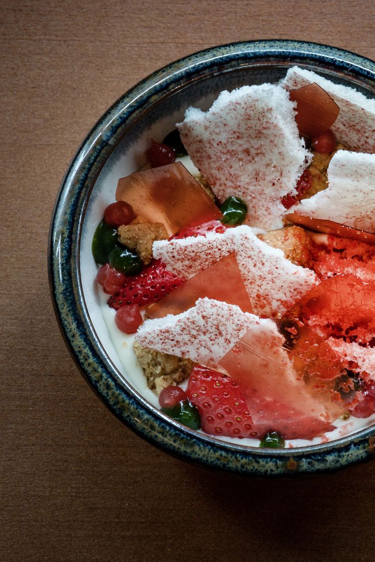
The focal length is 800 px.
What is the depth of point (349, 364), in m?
0.267
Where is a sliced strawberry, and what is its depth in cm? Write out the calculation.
Position in the image: (146, 286)
Endpoints: (108, 304), (175, 274)
Size in pixels = sqrt((175 - 108)^2 + (304 - 274)^2) = 73 px
Physical size ≈ 2.5 cm
Distance = focal length * physical size / size in pixels = 800 * 2.5 / 73 = 27.4 cm
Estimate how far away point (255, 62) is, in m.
0.271
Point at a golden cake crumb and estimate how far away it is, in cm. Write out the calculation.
Position in the image: (161, 367)
Endpoints: (135, 353), (187, 378)
Size in pixels = sqrt((187 - 135)^2 + (378 - 353)^2) = 58 px
Physical size ≈ 2.0 cm
Distance = focal length * physical size / size in pixels = 800 * 2.0 / 58 = 27.6 cm
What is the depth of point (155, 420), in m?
0.247
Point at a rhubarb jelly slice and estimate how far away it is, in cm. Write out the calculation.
Position in the image: (277, 386)
Endpoints: (239, 341), (318, 434)
Size in pixels = sqrt((318 - 239)^2 + (434 - 341)^2) = 122 px
Physical size ≈ 4.1 cm
Distance = focal length * physical size / size in pixels = 800 * 4.1 / 122 = 26.9 cm
